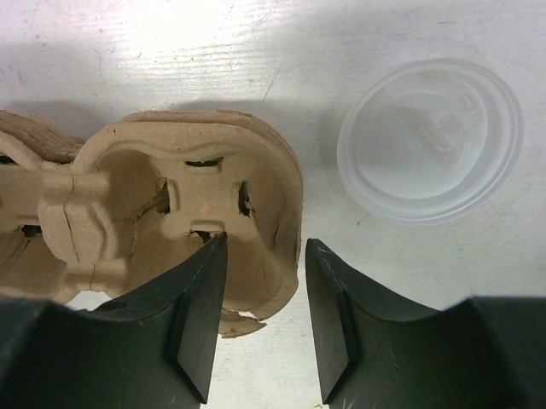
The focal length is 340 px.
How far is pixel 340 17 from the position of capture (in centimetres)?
17.1

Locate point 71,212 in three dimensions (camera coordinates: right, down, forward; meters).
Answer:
(-0.089, 0.004, 0.149)

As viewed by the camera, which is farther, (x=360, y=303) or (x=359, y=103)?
(x=359, y=103)

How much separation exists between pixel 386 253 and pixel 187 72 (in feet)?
0.56

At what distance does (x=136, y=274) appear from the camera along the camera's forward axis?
0.18 m

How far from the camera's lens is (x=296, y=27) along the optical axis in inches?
6.86

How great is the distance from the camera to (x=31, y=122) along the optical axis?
166 mm

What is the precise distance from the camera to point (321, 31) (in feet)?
0.57

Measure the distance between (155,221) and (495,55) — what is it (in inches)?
8.06

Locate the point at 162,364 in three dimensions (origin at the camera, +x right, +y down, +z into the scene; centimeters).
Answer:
(-2.0, 3.0, 6.1)

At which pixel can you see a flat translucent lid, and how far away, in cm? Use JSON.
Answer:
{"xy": [429, 136], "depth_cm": 19.0}

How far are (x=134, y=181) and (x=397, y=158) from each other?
14.8 cm

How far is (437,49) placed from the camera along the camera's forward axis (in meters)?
0.17

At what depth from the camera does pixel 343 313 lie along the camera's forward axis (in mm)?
75

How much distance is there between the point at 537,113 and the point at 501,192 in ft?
0.16

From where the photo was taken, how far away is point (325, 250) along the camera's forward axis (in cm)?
12.5

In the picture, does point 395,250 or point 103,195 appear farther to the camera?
point 395,250
